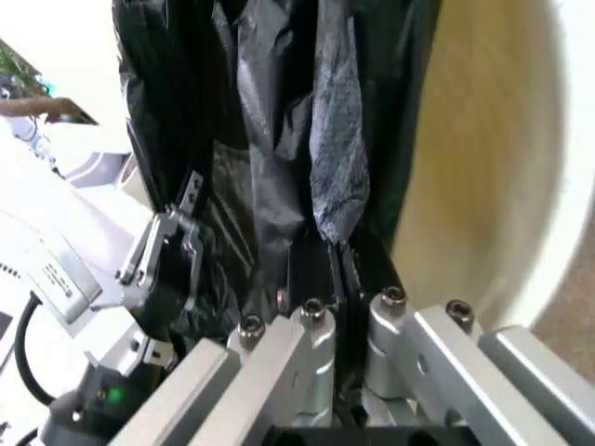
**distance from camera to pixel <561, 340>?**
0.483 m

